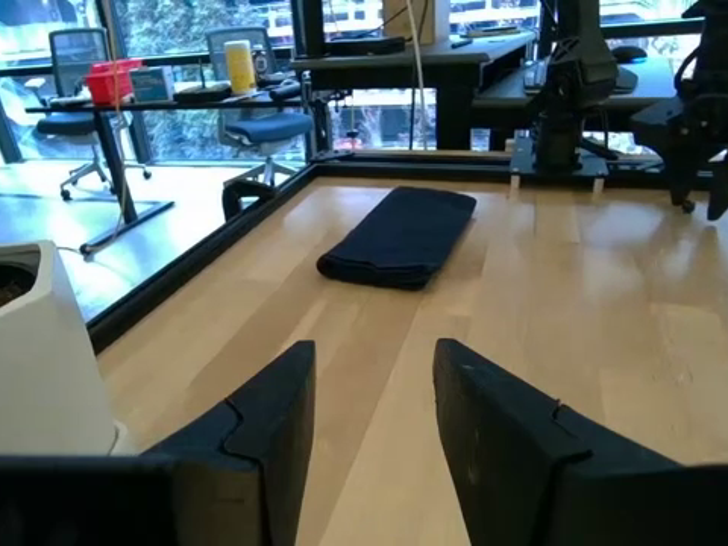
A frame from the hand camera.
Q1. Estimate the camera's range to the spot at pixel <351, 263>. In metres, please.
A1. 0.48 meters

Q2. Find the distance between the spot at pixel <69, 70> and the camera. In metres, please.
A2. 2.98 meters

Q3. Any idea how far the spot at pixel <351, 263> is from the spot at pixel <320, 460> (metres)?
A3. 0.22 meters

